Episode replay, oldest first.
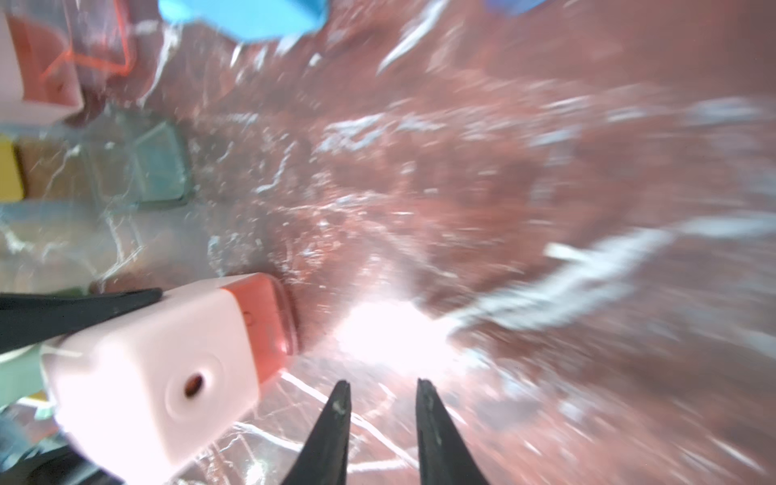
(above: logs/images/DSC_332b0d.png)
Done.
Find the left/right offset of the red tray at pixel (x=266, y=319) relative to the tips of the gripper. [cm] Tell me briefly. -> That's 6.1 centimetres left.
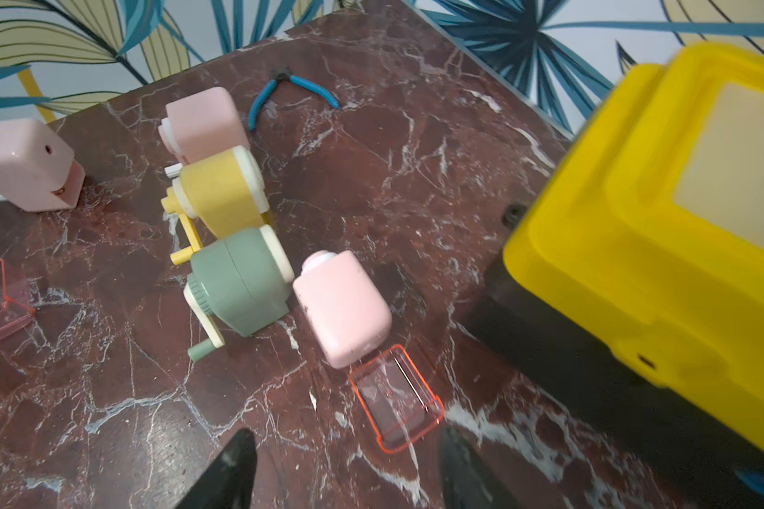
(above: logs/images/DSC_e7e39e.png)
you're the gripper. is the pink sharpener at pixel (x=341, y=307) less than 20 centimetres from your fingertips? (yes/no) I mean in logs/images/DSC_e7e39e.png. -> yes
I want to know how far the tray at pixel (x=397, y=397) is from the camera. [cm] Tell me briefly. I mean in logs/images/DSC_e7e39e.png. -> 26.5 centimetres, roughly.
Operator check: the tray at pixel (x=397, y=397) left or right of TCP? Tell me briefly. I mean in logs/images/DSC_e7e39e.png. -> The tray at pixel (x=397, y=397)? right.
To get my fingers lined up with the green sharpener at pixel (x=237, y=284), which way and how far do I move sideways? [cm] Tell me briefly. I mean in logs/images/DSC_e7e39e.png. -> 8.1 centimetres left, more or less.
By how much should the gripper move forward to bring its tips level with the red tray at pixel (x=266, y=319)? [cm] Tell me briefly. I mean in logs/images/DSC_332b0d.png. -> About 4.6 centimetres, forward only.
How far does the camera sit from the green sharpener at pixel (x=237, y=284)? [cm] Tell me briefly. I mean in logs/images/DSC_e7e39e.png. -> 22.6 centimetres from the camera.
